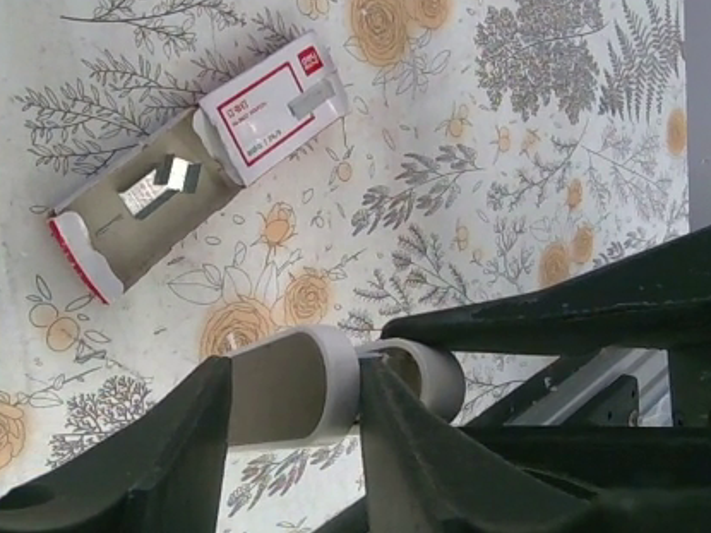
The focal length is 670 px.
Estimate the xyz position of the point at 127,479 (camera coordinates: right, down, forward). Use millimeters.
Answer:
(-27, 26, 78)

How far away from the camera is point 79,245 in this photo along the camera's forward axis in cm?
22.5

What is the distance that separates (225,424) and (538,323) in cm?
7.0

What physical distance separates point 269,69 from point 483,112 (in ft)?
0.543

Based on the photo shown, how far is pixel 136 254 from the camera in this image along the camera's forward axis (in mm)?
247

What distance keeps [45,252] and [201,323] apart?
2.77 inches

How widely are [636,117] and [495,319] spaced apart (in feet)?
1.455

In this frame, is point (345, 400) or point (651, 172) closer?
point (345, 400)

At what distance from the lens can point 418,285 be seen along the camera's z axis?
367 mm

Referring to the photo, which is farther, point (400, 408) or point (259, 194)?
point (259, 194)

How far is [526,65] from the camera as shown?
0.423m

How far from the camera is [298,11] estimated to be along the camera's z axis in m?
0.294

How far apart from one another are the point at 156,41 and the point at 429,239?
0.181 metres

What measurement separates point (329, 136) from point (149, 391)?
5.57 inches

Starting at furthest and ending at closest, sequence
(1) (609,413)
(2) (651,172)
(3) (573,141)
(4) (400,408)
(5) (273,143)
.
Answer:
(2) (651,172) → (1) (609,413) → (3) (573,141) → (5) (273,143) → (4) (400,408)

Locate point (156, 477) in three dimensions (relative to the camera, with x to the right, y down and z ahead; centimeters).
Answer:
(-2.4, 2.5, 7.8)

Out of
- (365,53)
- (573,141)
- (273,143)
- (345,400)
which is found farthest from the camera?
(573,141)

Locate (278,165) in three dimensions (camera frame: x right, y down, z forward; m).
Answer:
(-0.034, -0.044, 0.293)

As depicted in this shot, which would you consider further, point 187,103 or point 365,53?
point 365,53

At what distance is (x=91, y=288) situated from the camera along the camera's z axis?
23.0 centimetres

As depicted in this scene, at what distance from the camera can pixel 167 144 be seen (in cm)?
25.3

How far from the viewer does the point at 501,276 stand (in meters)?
0.421

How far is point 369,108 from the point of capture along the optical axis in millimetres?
329
